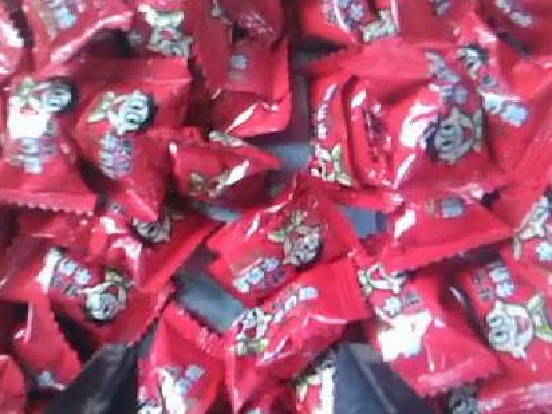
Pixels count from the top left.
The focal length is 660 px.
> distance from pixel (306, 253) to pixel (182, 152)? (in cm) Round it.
around 4 cm
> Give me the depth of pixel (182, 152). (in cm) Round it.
around 16 cm
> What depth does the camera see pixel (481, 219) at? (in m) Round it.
around 0.15 m
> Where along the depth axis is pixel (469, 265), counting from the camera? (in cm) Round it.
around 16 cm
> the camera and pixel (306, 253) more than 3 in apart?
yep
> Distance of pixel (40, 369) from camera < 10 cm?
nope
